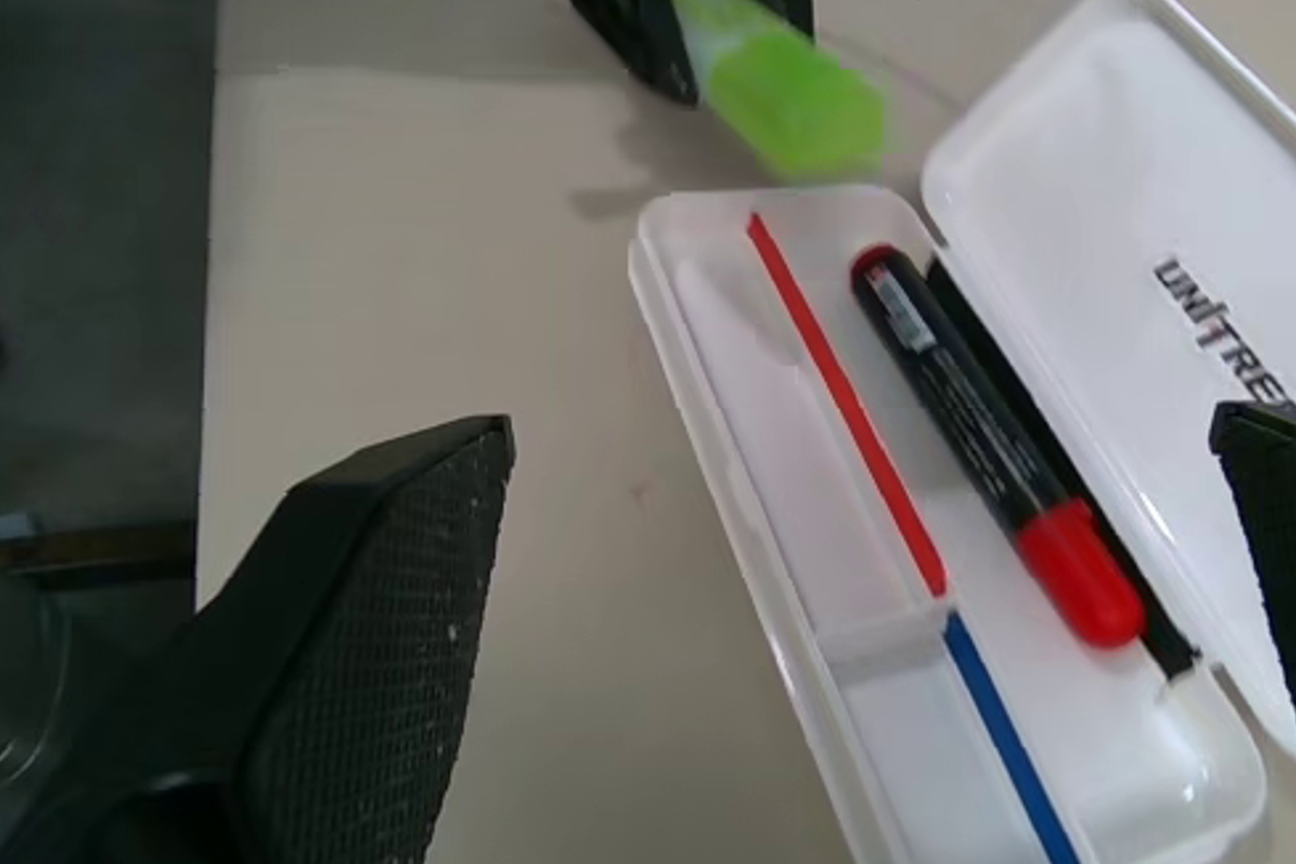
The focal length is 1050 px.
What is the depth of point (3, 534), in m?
0.919
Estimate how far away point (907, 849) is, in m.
0.205
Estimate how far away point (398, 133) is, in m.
0.315
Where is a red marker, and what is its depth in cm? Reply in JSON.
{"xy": [1053, 531], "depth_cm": 24.5}
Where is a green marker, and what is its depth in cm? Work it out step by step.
Pixel: (807, 112)
Endpoints: (721, 116), (789, 24)
Apparent span = sqrt((789 - 721)^2 + (116 - 24)^2) = 114 px
Real span ≈ 2.7 cm
Distance = focal length * real span / apparent span = 1050 * 2.7 / 114 = 24.9 cm
